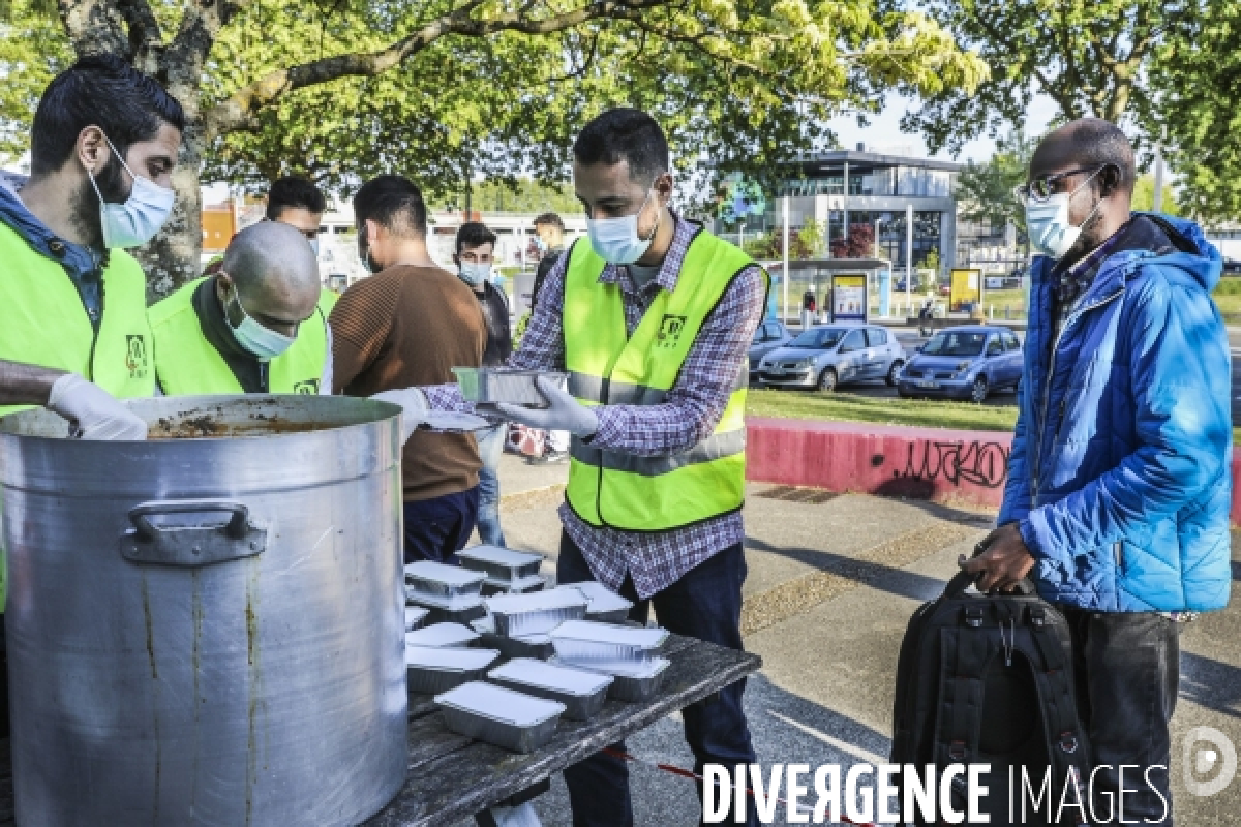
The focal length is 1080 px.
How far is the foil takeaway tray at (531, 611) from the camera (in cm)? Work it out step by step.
Edges: (490, 615), (587, 603)
True size ≈ 18.6 cm
Size in pixels = √((587 − 490)² + (615 − 603)²) = 98 px
Depth = focal length × true size / size in pixels = 1080 × 18.6 / 98 = 205.0 cm
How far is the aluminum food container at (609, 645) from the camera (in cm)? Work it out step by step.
Edges: (549, 636), (667, 636)
True size ≈ 21.0 cm
Size in pixels = 667 − 549 = 118 px
Depth = focal length × true size / size in pixels = 1080 × 21.0 / 118 = 192.2 cm
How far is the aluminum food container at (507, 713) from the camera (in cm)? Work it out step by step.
Edges: (434, 699), (555, 731)
True size ≈ 19.8 cm
Size in pixels = √((555 − 434)² + (731 − 699)²) = 125 px
Depth = focal length × true size / size in pixels = 1080 × 19.8 / 125 = 171.1 cm
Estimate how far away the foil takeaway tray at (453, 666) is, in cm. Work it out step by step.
Edges: (405, 651), (500, 654)
True size ≈ 16.6 cm
Size in pixels = √((500 − 405)² + (654 − 651)²) = 95 px
Depth = focal length × true size / size in pixels = 1080 × 16.6 / 95 = 188.7 cm
